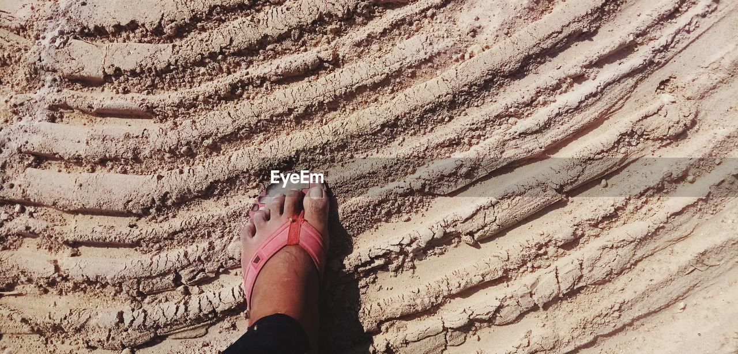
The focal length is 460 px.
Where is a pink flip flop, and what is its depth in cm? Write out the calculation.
Pixel: (282, 240)
Edge pixels: (244, 293), (316, 183)
Span in pixels = √((316 - 244)² + (293 - 183)²) = 131 px
Physical span ≈ 14.5 cm
Distance from the camera = focal length · physical span / span in pixels = 460 · 14.5 / 131 = 50.9 cm
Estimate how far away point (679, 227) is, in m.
0.487
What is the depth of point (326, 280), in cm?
50.8
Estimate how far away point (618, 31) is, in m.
0.488
